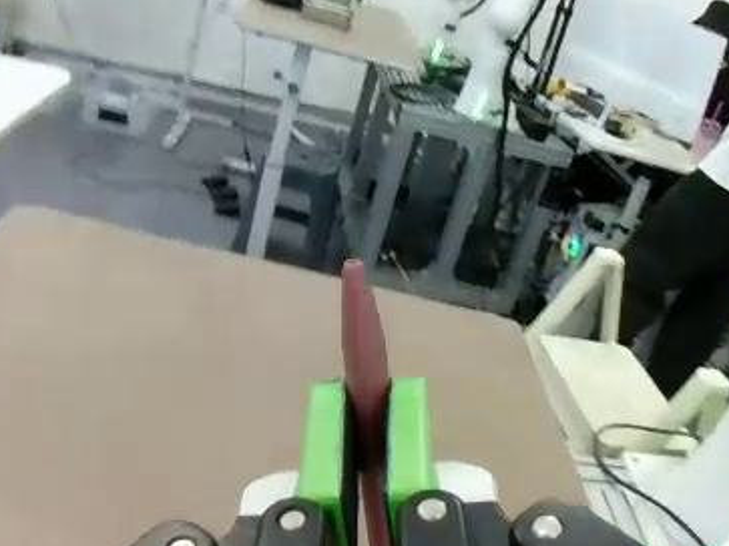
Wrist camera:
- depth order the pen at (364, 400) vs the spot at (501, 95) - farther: the spot at (501, 95)
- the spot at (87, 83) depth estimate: 12.1 ft
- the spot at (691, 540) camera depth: 2.5 ft
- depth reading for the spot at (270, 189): 7.6 ft
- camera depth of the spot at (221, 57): 12.8 ft
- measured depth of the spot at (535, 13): 7.3 ft
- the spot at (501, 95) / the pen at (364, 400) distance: 7.6 ft
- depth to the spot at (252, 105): 13.2 ft
